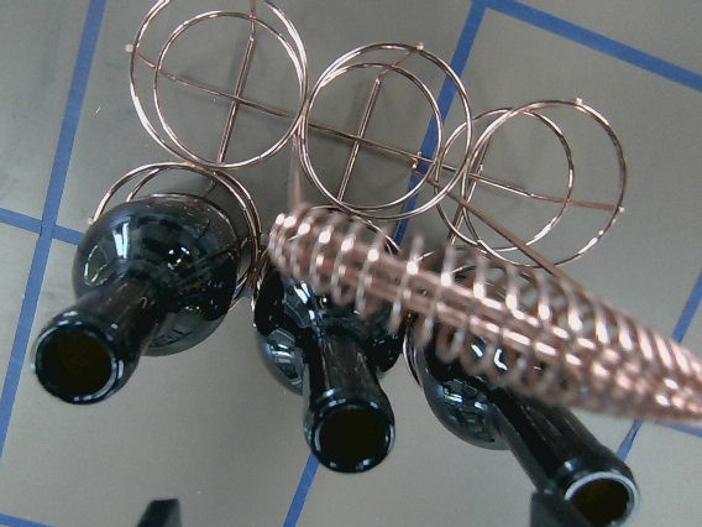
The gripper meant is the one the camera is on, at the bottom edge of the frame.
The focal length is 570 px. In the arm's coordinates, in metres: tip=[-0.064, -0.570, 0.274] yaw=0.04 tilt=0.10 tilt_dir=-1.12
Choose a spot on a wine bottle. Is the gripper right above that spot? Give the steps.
Wine bottle: at (156, 260)
Spot straight below the gripper: (342, 460)
Offset right in the image ≈ -0.068 m
Offset up in the image ≈ 0.061 m
Image right, in the arm's axes = (cos(yaw), sin(yaw)) = (cos(0.04), sin(0.04)) = (0.999, 0.040)
Image up, in the arm's axes = (-sin(yaw), cos(yaw)) = (-0.040, 0.999)
Move = offset right × image right + offset up × image up = -0.068 × (0.999, 0.040) + 0.061 × (-0.040, 0.999) = (-0.070, 0.058) m
Goal = tip + move = (-0.064, -0.570) + (-0.070, 0.058) = (-0.134, -0.512) m
Length of the move = √((-0.070)² + 0.058²) = 0.091 m
Lined up (within 0.02 m)? 0.091 ≥ 0.02, so no
